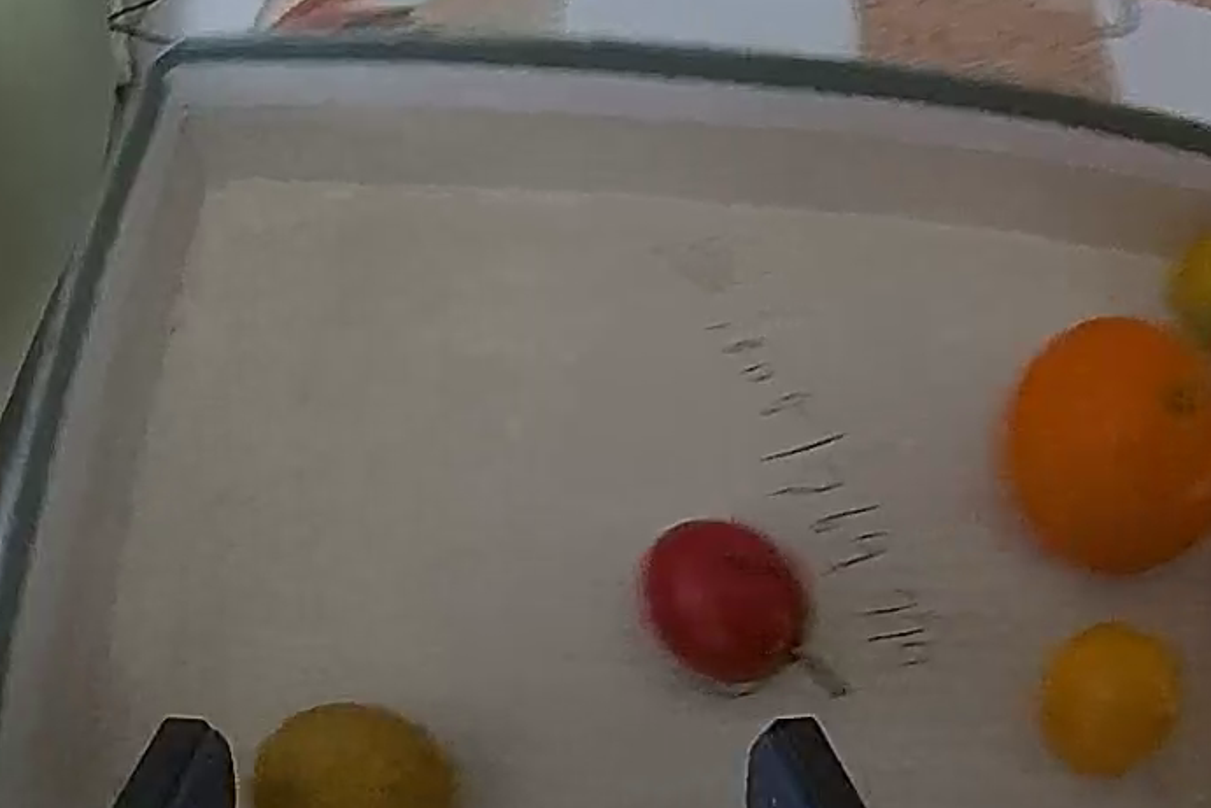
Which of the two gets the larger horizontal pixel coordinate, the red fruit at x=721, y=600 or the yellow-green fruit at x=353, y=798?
the red fruit
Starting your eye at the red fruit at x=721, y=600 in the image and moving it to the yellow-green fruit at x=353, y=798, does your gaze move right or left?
left
